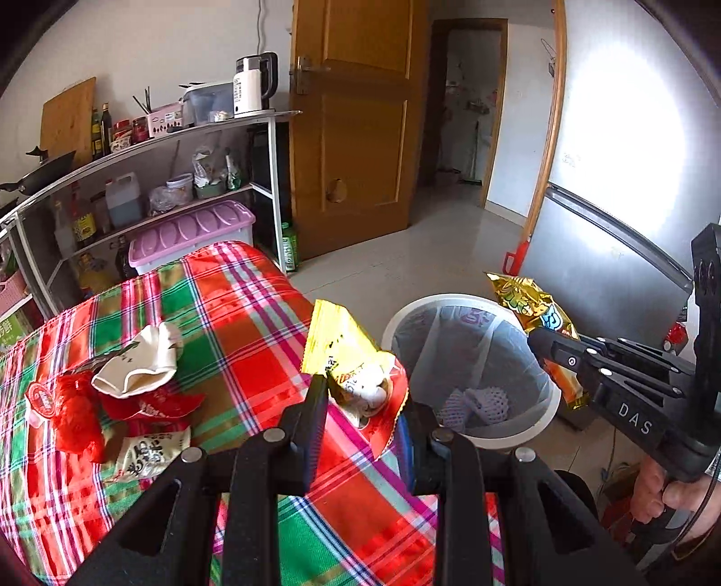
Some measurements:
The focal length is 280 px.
Which is closest to the camera between the spot at column 214, row 395 and the spot at column 256, row 148?
The spot at column 214, row 395.
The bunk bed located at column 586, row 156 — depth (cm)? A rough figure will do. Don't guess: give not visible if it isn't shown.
not visible
Point to a white bin, then give the depth in cm. Don't guess: give not visible if it isn't shown.
column 547, row 412, 24 centimeters
Let me know the depth of the yellow-and-red wrapper located at column 350, row 360. [cm] A rough figure will do. Don't guess: give not visible if it isn't shown.
11 centimeters.
Locate a pale packet with one point. Don't guess: give not visible if it isn't shown.
column 148, row 453
